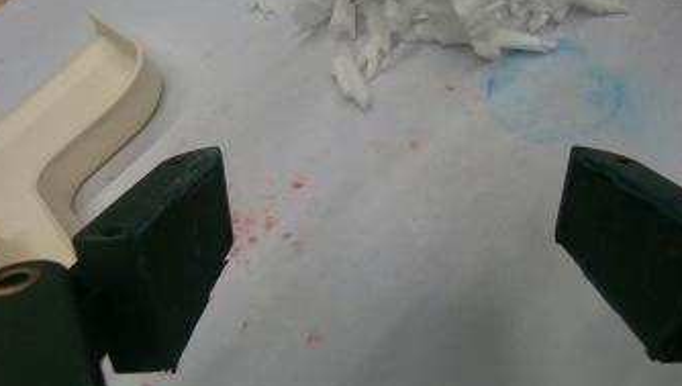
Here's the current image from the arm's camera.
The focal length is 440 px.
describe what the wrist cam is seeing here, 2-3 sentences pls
Two dark gripper fingers are open over a white surface marked with small red specks and a blue ring-shaped stain. A curved cream-colored piece that looks like plastic sits at the left. At the top there's a pile of crumpled or twisted white pieces, partly cut off by the frame.

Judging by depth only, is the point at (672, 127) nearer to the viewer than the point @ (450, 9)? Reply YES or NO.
YES

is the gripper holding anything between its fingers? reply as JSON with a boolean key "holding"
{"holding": false}

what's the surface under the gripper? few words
White, paper-like surface with stains

